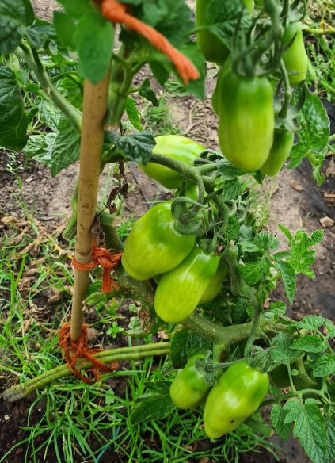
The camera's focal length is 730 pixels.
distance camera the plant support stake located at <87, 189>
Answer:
56.9 cm.
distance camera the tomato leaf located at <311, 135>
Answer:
53.6 cm.
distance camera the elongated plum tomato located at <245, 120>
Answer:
46.4 cm.
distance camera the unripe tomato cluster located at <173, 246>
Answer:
59.7 cm.
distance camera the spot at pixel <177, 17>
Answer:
44.0 cm.
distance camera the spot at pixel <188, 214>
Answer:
58.2 cm.
